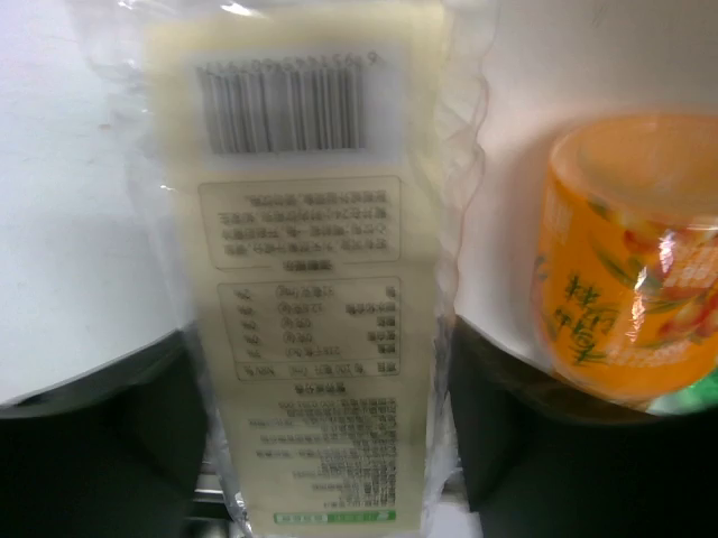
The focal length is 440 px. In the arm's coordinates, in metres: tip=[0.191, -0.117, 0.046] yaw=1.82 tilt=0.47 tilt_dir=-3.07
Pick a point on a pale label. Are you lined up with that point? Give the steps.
Pale label: at (313, 281)
Spot straight below the gripper: (334, 322)
Gap right in the image ≈ -0.005 m
Gap up in the image ≈ 0.027 m
Image right, in the arm's axes = (cos(yaw), sin(yaw)) = (cos(1.82), sin(1.82)) = (-0.247, 0.969)
Image up, in the arm's axes = (-sin(yaw), cos(yaw)) = (-0.969, -0.247)
Move = gap right * image right + gap up * image up = -0.005 * (-0.247, 0.969) + 0.027 * (-0.969, -0.247) = (-0.025, -0.012) m
Goal = tip + move = (0.191, -0.117) + (-0.025, -0.012) = (0.166, -0.129) m
Length of the move = sqrt((-0.025)^2 + (-0.012)^2) = 0.028 m
Lined up (within 0.02 m)? 0.028 >= 0.02, so no
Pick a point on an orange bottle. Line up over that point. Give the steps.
Orange bottle: at (628, 269)
Spot straight below the gripper: (334, 322)
Gap right in the image ≈ 0.079 m
Gap up in the image ≈ 0.028 m
Image right, in the arm's axes = (cos(yaw), sin(yaw)) = (cos(1.82), sin(1.82)) = (-0.247, 0.969)
Image up, in the arm's axes = (-sin(yaw), cos(yaw)) = (-0.969, -0.247)
Move = gap right * image right + gap up * image up = 0.079 * (-0.247, 0.969) + 0.028 * (-0.969, -0.247) = (-0.047, 0.070) m
Goal = tip + move = (0.191, -0.117) + (-0.047, 0.070) = (0.144, -0.047) m
Length of the move = sqrt((-0.047)^2 + 0.070^2) = 0.084 m
Lined up before the move (within 0.02 m)? 0.084 >= 0.02, so no
